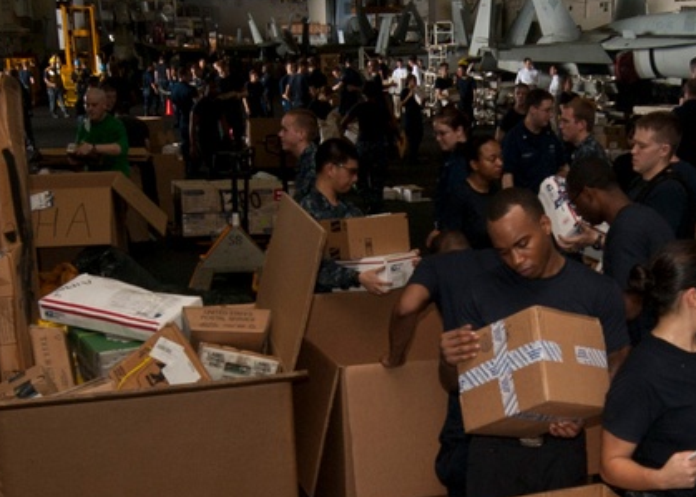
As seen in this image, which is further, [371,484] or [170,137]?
[170,137]

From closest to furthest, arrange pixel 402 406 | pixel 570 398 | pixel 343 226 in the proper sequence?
pixel 570 398 < pixel 402 406 < pixel 343 226

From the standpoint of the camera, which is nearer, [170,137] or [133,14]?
[170,137]

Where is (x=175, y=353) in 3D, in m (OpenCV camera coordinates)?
(-0.63, 0.40, 3.89)

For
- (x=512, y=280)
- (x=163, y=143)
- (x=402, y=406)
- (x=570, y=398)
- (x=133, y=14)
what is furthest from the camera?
(x=133, y=14)

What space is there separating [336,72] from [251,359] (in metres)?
24.8

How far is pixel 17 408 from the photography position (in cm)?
355

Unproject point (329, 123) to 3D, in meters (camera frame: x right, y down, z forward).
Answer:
(-0.24, -1.91, 16.32)

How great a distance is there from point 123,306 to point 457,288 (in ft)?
5.31

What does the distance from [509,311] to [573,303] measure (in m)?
0.21

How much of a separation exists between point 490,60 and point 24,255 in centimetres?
2592

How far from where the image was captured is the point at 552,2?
27.1 meters

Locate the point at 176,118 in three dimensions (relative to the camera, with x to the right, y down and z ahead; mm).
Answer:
(-3301, -2499, 21169)

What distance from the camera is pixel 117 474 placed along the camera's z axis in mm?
3678

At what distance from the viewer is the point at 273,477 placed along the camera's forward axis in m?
3.84

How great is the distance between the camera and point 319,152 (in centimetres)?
570

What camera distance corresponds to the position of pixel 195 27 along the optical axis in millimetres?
64166

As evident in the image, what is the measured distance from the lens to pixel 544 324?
2876 mm

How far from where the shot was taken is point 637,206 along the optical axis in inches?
170

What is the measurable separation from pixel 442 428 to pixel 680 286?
140 centimetres

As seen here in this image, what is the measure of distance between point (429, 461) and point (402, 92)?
58.7 feet

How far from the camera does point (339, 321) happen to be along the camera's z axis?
481 centimetres
